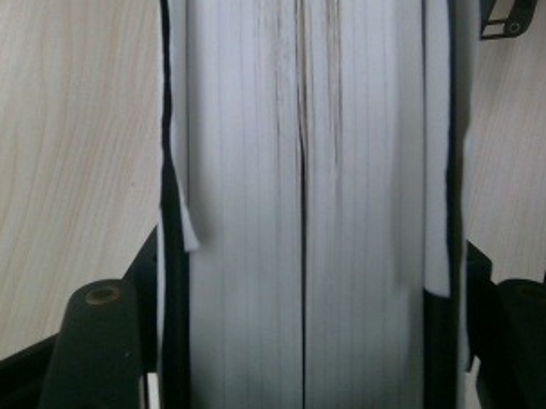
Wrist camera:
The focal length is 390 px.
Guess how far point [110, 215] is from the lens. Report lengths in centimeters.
around 26.9 cm
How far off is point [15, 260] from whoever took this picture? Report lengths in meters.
around 0.270 m
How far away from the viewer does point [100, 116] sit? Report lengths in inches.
around 10.8 in
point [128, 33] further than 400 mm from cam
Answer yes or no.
no
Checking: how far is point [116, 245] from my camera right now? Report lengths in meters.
around 0.268 m
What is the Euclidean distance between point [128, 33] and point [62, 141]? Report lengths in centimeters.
around 9.2 cm
